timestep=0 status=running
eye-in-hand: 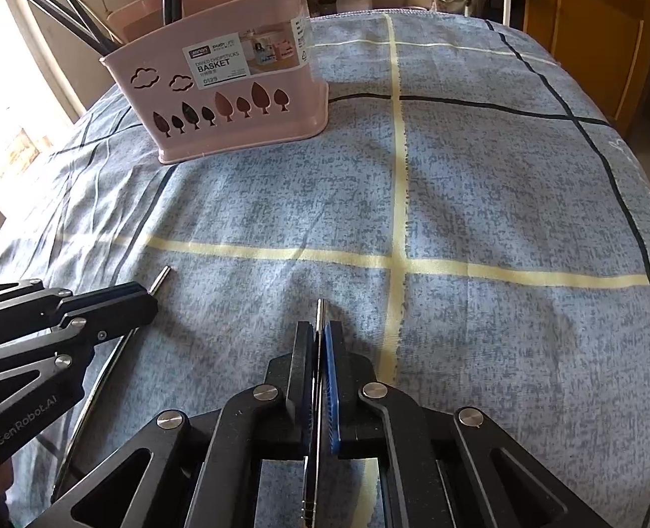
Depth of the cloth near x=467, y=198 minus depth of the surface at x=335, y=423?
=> about 78 mm
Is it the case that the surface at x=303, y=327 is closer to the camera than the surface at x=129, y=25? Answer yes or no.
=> yes
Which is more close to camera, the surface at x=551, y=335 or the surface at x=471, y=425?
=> the surface at x=471, y=425
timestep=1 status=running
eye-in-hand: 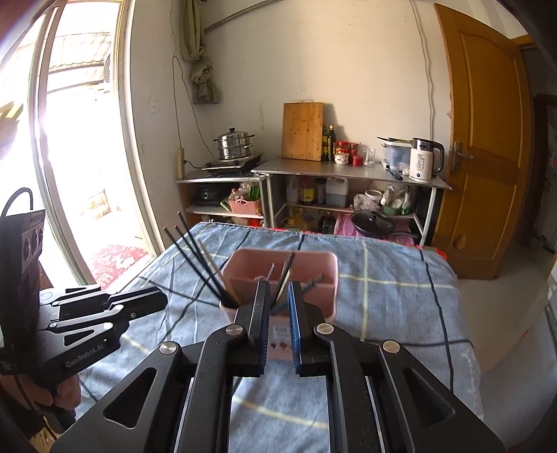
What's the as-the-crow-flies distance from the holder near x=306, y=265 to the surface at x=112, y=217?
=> about 3798 mm
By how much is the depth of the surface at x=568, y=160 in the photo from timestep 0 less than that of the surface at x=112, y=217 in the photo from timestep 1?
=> 2667 mm
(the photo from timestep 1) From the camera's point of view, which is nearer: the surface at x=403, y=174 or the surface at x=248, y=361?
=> the surface at x=248, y=361
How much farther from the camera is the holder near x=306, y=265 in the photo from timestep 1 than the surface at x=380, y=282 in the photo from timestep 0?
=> 168 mm
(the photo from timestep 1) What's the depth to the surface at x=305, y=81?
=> about 1276 mm
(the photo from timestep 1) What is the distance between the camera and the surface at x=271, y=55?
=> about 1225 mm
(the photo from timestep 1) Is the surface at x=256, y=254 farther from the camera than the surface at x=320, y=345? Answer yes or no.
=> yes
